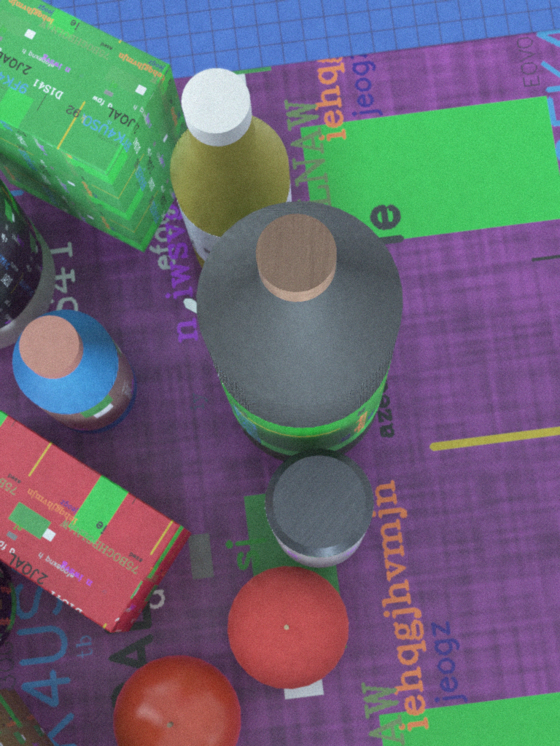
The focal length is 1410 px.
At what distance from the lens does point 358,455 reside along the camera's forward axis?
82.1 centimetres

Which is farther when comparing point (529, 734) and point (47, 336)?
point (529, 734)

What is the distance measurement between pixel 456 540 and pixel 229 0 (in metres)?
1.006

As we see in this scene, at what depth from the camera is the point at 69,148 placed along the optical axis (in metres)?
0.701

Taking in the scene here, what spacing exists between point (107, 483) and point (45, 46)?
8.97 inches

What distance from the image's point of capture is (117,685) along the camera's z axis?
802 millimetres

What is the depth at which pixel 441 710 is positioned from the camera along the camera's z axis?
2.608 feet

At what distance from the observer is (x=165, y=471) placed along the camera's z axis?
2.700 feet

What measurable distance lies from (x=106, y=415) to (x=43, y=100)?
7.13 inches

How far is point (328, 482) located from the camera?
0.685 metres

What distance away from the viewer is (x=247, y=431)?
0.780m

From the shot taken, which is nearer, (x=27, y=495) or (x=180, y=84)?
(x=27, y=495)

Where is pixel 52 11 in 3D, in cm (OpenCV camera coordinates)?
(-11.5, -18.3, 71.4)

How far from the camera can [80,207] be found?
0.816m

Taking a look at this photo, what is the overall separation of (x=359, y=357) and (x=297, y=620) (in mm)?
215

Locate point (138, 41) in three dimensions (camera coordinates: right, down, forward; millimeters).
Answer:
(-165, -387, 1644)

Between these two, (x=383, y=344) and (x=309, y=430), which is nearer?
(x=383, y=344)

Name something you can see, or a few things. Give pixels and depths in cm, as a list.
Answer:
- bottle [224, 159]: 65.1 cm
